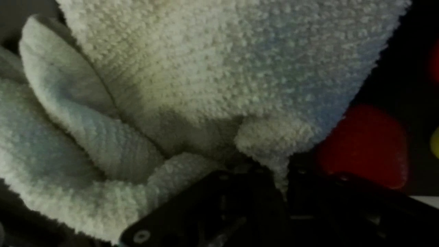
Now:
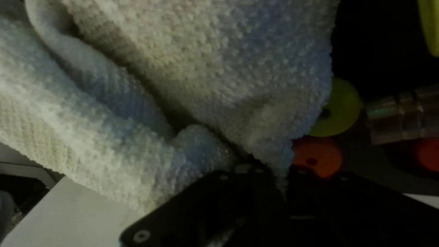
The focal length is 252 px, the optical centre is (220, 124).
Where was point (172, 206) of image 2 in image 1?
on the gripper
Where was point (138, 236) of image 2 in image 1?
on the gripper
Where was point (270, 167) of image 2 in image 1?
on the gripper
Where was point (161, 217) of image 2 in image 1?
on the gripper
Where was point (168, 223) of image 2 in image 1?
on the gripper
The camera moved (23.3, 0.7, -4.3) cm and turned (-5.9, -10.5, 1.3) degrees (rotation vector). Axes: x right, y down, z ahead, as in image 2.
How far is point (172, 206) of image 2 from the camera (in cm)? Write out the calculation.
In image 1: it moves with the camera, so can't triangulate
Depth ~ 9.8 cm
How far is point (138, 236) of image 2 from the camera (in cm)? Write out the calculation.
In image 1: it moves with the camera, so can't triangulate
Depth ~ 8.2 cm
